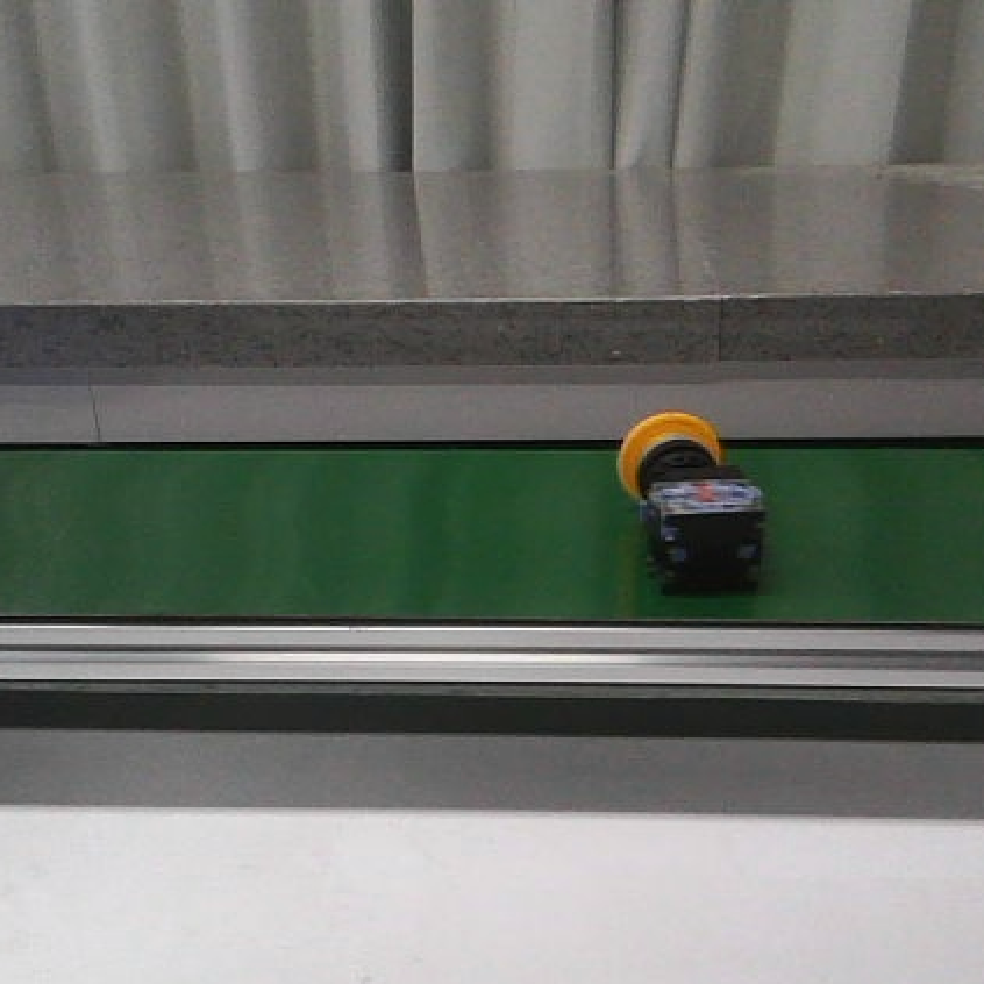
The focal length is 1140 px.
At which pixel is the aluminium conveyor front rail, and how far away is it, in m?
(170, 657), 0.369 m
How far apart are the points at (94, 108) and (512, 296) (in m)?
0.887
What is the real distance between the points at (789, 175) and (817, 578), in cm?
99.0
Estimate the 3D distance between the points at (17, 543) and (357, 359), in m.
0.293
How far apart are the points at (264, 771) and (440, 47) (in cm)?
99.0
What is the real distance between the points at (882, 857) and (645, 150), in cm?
100.0
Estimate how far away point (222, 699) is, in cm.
44.2
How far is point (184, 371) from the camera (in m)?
0.686
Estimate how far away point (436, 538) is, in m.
0.412
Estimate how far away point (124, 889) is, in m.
0.347
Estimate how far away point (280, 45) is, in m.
1.221
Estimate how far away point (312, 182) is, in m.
1.284
